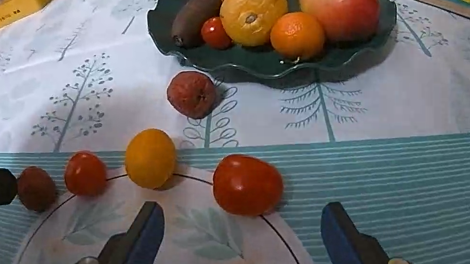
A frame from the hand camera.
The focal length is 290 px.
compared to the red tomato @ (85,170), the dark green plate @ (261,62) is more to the right in this shot.
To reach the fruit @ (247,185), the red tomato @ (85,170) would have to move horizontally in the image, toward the right.
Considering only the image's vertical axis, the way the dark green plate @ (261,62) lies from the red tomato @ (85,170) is up.
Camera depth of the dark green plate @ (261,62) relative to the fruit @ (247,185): farther.
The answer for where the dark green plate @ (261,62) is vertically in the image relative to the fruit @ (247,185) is up.
